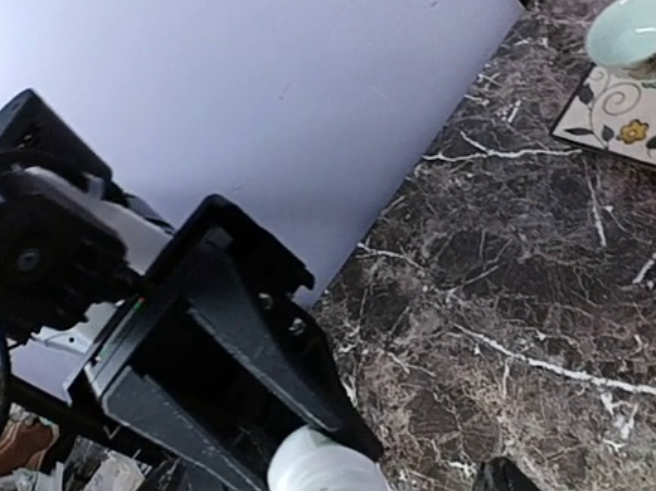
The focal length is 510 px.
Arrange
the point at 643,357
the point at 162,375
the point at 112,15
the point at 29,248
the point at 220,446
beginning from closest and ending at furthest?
the point at 29,248
the point at 220,446
the point at 162,375
the point at 643,357
the point at 112,15

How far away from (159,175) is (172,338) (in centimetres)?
54.3

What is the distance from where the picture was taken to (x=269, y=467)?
14.5 centimetres

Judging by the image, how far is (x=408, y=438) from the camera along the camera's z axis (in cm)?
48.2

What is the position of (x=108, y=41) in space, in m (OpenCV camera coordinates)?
(-0.289, -0.265, 0.592)

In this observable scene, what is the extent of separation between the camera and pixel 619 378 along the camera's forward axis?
348mm

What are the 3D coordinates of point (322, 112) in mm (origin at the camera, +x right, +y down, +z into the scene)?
(-9, -192, 723)

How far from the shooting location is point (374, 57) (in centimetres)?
72.8

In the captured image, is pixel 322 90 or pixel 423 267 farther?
pixel 322 90

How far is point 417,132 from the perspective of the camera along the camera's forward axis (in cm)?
78.1

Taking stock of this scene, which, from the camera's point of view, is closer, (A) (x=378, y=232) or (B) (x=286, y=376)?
(B) (x=286, y=376)

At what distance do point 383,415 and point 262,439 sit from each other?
36.8 centimetres

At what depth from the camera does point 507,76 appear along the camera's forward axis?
0.682 metres

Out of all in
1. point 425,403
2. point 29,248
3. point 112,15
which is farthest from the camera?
point 112,15

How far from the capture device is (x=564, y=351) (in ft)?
1.320

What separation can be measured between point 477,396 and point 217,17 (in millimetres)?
566

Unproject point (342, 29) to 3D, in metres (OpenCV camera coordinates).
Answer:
(0.021, -0.315, 0.702)

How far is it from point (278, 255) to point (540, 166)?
436 millimetres

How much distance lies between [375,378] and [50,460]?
1.155 meters

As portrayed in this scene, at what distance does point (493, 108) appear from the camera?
671 mm

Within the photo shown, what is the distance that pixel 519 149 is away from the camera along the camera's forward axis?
0.582 metres

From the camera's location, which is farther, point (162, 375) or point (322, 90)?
point (322, 90)

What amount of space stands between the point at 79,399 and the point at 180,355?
4.5cm
